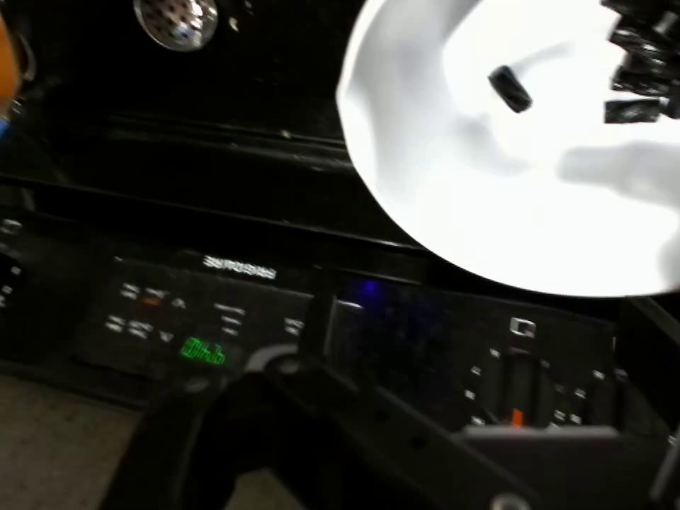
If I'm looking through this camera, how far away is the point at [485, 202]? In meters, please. ~0.395m
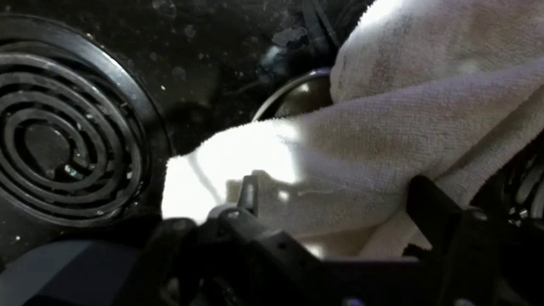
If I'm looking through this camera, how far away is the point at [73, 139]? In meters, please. ~0.248m
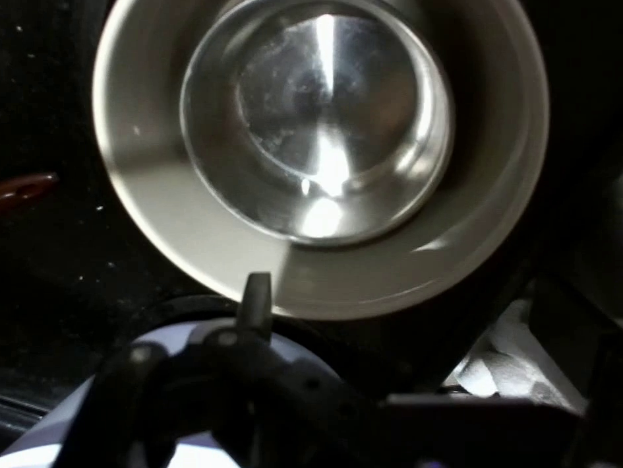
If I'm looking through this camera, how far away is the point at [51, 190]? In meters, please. ~0.313m
